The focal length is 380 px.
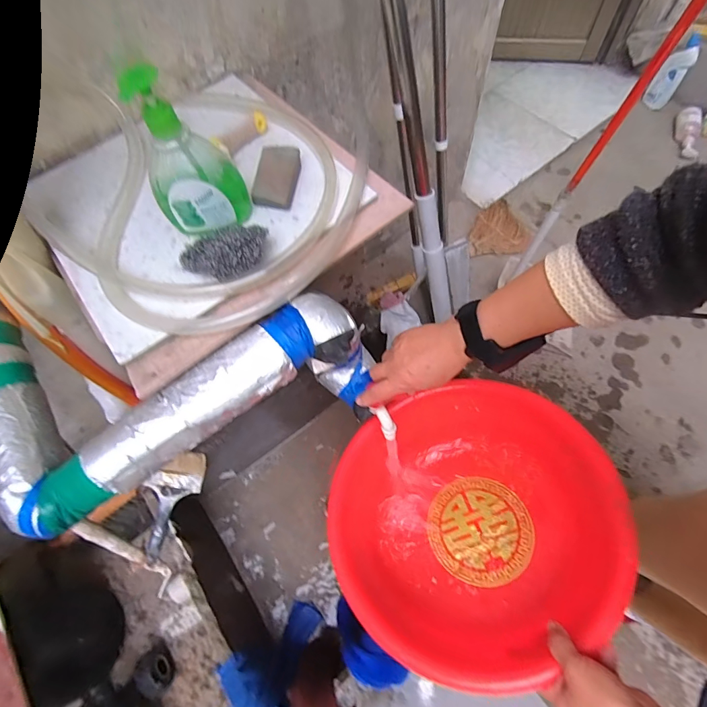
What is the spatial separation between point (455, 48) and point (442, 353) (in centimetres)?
83.2

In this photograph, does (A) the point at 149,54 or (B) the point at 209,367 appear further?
(A) the point at 149,54

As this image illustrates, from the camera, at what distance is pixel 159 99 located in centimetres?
35.7

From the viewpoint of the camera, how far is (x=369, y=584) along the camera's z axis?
0.531m

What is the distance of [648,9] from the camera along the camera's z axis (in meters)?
1.392

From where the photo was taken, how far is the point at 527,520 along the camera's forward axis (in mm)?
574

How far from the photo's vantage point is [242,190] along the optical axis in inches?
18.04

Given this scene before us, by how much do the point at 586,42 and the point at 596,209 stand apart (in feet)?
2.565

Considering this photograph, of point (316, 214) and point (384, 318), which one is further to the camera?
point (384, 318)

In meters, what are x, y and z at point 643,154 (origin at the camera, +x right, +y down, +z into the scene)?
(1.091, -0.749, 1.446)

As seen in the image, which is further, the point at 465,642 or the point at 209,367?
the point at 465,642

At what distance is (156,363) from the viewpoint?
0.417 meters

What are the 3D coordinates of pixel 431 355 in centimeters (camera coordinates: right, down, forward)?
(8.7, 0.3, 42.6)

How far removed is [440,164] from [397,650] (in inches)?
31.37

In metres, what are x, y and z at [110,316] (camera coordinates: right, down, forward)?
(-0.273, -0.041, 0.432)

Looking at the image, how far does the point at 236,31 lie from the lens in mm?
570

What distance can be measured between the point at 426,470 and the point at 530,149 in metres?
1.311

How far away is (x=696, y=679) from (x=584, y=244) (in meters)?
1.042

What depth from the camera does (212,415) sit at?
1.357ft

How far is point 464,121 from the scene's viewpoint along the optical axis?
1053 millimetres

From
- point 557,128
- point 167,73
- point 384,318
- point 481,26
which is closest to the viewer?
point 167,73

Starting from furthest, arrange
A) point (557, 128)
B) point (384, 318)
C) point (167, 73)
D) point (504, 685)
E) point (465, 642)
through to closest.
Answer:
point (557, 128), point (384, 318), point (167, 73), point (465, 642), point (504, 685)

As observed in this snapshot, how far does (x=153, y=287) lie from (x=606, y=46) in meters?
2.047
